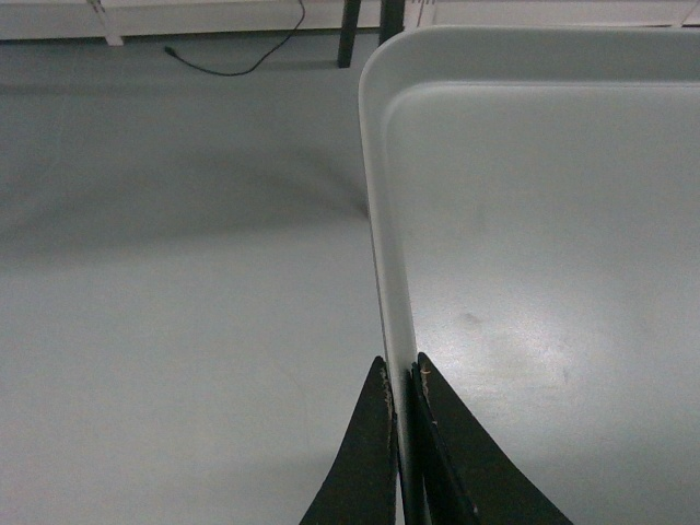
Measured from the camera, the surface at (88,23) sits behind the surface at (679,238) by 1.125 metres.
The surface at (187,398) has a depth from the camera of 0.886 metres.
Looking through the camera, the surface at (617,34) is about 0.150 metres away.
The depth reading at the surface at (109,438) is 0.846 metres.
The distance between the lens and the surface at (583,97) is 0.149 metres.
